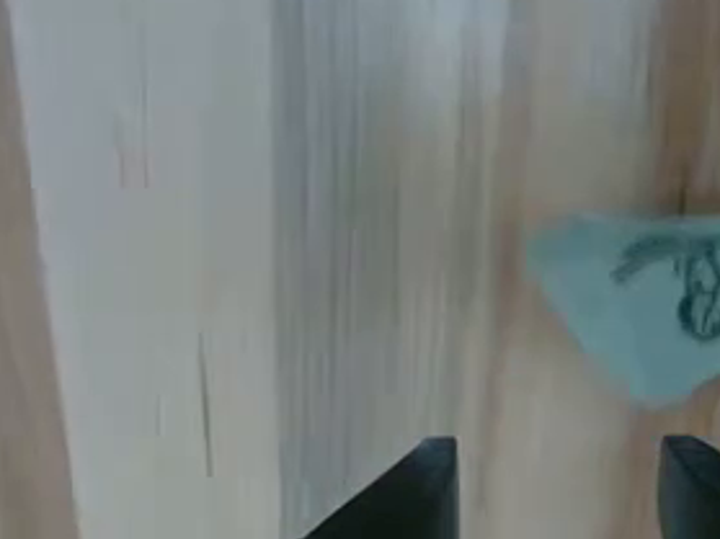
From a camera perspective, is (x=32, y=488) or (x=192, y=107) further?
(x=32, y=488)

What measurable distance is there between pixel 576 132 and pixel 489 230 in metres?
0.019

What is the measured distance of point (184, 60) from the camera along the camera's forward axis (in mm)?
131

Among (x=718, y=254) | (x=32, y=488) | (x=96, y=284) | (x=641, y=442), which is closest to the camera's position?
(x=718, y=254)

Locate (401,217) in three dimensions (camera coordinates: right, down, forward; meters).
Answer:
(0.007, -0.008, 0.126)

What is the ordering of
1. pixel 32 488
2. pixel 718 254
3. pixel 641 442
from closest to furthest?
1. pixel 718 254
2. pixel 641 442
3. pixel 32 488

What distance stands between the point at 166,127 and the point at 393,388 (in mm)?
54

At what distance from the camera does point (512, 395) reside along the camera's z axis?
0.129 meters

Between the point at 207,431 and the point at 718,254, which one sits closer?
the point at 718,254

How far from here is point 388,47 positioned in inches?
4.70

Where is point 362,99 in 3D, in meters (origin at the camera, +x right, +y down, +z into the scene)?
(0.001, -0.024, 0.123)

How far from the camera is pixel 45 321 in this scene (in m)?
0.157

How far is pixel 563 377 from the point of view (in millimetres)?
125

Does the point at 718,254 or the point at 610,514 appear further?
the point at 610,514

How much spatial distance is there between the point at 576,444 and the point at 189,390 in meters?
0.068

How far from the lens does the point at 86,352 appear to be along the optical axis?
0.513ft

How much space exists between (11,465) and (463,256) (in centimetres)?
10.3

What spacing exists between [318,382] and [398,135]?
0.044 metres

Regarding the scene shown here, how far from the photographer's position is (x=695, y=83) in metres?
0.106

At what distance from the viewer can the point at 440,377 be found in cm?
13.2

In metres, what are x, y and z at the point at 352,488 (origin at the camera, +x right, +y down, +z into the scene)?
(-0.001, 0.038, 0.145)

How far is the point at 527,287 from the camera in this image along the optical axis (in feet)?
0.401
